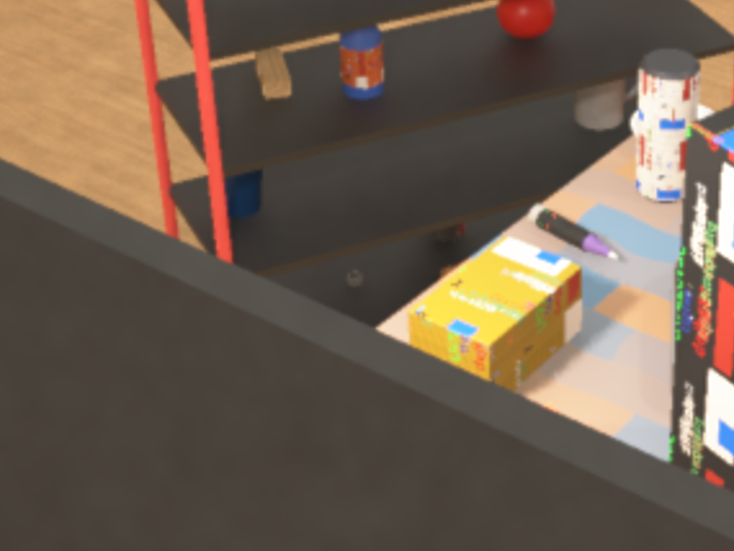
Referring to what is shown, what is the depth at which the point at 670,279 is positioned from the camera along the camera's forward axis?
1504 millimetres

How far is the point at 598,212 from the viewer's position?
5.228 feet

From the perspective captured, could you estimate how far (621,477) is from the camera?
0.614 meters

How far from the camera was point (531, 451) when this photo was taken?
633 millimetres

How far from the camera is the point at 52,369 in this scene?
2.707 feet

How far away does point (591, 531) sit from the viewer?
2.077 ft

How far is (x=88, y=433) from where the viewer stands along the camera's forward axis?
832mm
